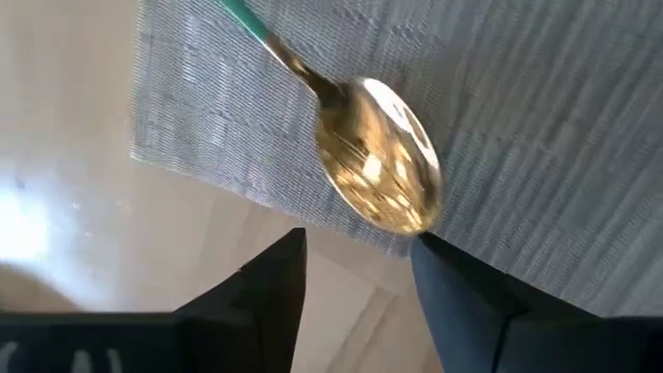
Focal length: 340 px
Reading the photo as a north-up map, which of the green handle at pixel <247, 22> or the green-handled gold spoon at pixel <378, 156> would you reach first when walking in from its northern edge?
the green handle
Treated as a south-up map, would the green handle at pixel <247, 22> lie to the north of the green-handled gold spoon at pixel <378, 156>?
no
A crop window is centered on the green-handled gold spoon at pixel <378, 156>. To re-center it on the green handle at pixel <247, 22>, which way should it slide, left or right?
left
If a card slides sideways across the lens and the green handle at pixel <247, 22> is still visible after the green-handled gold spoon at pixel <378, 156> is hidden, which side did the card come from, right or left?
right
